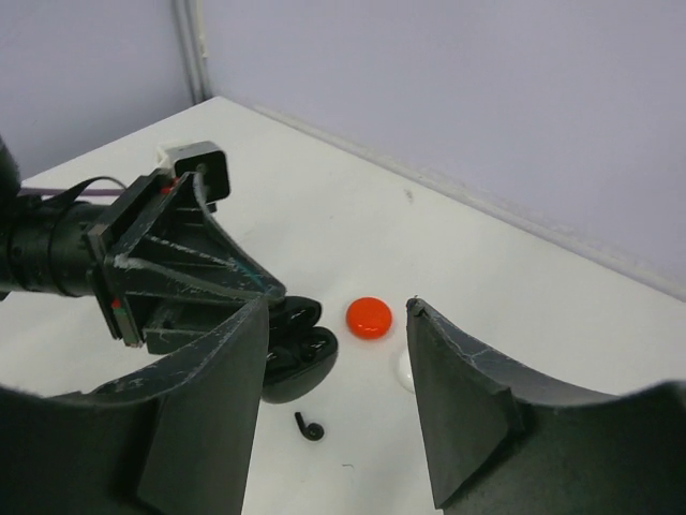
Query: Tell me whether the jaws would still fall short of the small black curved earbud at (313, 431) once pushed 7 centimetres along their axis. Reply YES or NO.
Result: NO
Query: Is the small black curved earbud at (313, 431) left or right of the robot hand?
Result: left
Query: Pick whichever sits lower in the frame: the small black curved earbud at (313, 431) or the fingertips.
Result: the small black curved earbud at (313, 431)
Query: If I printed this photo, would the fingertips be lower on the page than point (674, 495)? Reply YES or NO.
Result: NO
